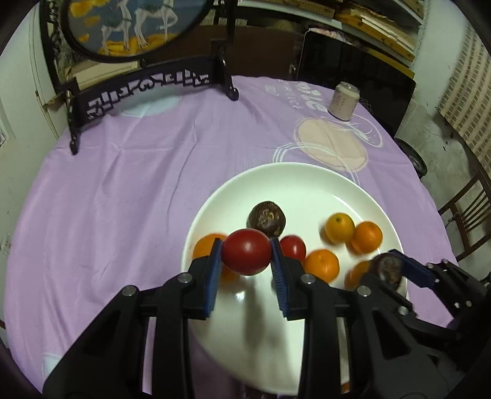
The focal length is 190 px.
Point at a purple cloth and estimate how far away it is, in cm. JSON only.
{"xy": [106, 218], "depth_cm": 18.5}
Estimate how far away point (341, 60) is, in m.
1.512
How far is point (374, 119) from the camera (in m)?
0.441
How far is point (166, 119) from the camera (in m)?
0.322
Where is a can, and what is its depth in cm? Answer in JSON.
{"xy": [345, 100], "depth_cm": 36.0}
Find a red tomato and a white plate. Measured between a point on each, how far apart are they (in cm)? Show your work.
Red tomato: at (246, 249), depth ≈ 10.4 cm
White plate: at (246, 334), depth ≈ 13.5 cm
Gap across the image ≈ 9.4 cm
Depth gap = 13.5 - 10.4 = 3.1 cm
Straight-line distance = √(gap across the image² + depth gap²) = √(9.4² + 3.1²) = 9.9 cm
